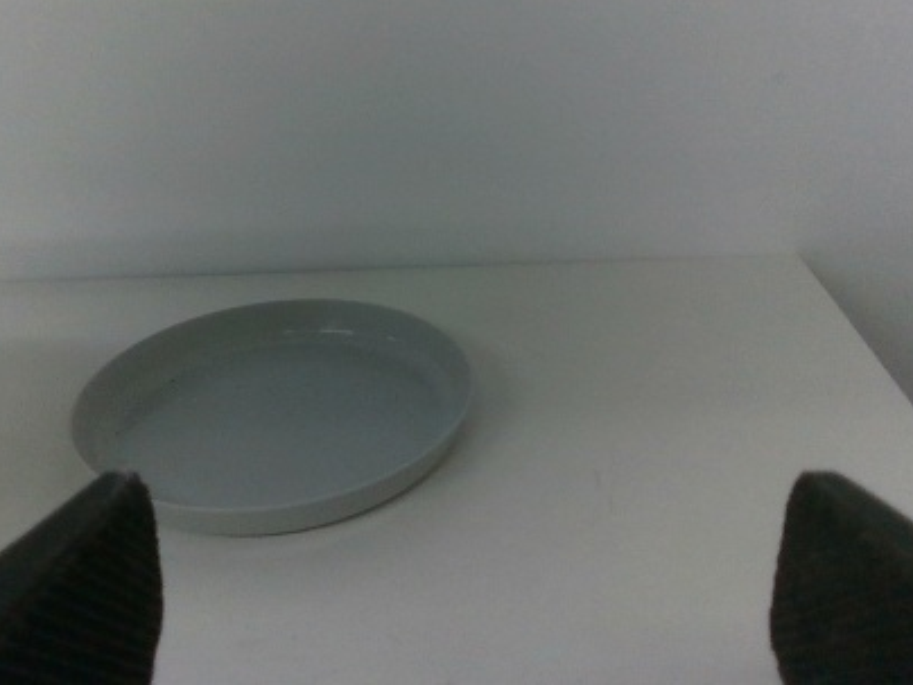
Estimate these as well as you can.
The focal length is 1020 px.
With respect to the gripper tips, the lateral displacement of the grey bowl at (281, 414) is 72 mm left.
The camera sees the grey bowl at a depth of 492 mm.
